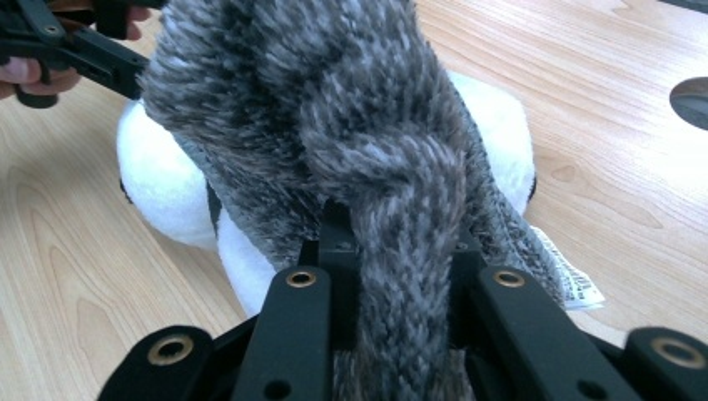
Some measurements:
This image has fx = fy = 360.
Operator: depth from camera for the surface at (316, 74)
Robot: 7.5 cm
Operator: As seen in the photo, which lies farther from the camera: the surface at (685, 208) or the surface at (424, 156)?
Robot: The surface at (685, 208)
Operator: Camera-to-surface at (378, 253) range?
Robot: 7.5 cm
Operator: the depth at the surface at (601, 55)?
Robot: 27.3 cm
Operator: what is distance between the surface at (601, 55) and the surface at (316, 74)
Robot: 29.2 cm
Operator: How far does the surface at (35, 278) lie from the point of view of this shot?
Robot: 27.0 cm
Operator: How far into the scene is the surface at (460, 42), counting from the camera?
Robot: 30.7 cm
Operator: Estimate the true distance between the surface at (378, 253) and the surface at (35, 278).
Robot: 31.5 cm
